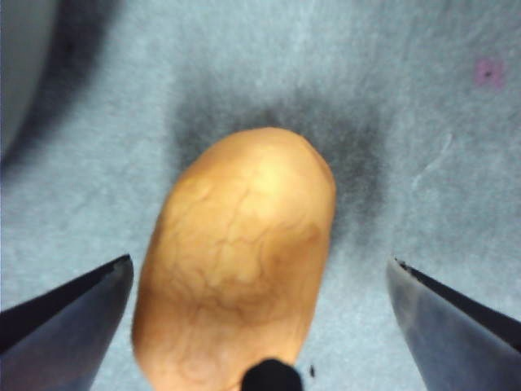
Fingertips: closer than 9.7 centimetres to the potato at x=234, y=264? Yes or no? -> Yes
